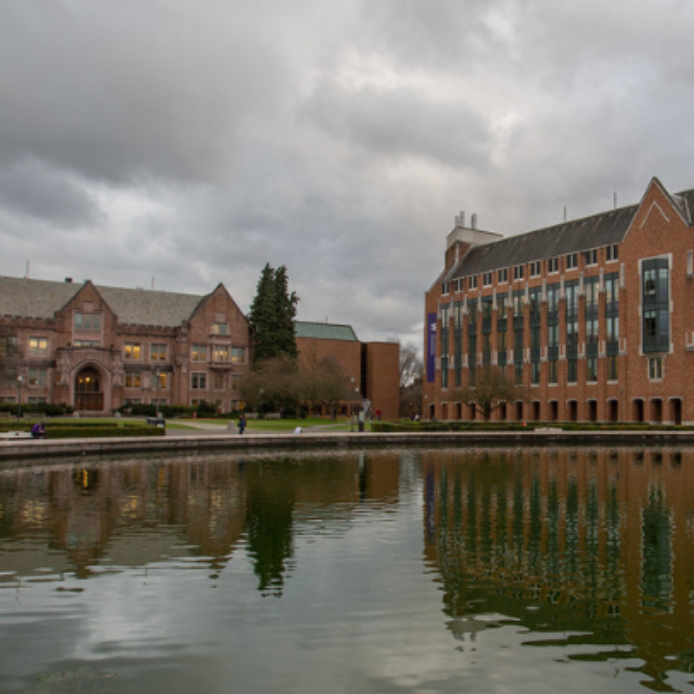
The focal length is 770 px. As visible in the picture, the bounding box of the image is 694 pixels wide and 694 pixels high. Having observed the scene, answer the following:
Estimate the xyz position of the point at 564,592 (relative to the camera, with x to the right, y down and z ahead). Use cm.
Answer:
(313, 355, 1146)

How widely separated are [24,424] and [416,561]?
43.9m

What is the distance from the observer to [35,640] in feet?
28.5

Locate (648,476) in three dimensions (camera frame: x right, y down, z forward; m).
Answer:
(11.13, 4.78, 29.53)

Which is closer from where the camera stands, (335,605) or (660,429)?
(335,605)

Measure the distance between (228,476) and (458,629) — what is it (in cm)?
1956

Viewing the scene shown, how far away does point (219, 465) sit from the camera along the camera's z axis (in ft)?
107

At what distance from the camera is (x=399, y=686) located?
25.2 feet

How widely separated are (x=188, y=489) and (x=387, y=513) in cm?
746

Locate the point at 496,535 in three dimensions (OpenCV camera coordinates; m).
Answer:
(3.03, 3.86, 16.06)

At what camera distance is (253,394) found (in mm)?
75154

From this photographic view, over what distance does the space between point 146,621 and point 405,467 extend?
926 inches

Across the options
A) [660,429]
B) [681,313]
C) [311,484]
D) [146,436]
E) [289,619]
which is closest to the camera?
[289,619]

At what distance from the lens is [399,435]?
4939cm

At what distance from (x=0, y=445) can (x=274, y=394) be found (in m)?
42.5

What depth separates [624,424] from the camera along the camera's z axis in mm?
67004

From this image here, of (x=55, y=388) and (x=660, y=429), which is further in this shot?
(x=55, y=388)

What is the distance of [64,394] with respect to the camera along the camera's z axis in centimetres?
7593

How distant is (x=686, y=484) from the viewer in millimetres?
26619

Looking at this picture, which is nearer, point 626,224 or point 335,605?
point 335,605

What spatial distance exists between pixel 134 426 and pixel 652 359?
5174 centimetres

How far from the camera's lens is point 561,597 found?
36.7 feet

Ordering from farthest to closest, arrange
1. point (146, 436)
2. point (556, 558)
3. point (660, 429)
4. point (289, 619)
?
point (660, 429), point (146, 436), point (556, 558), point (289, 619)
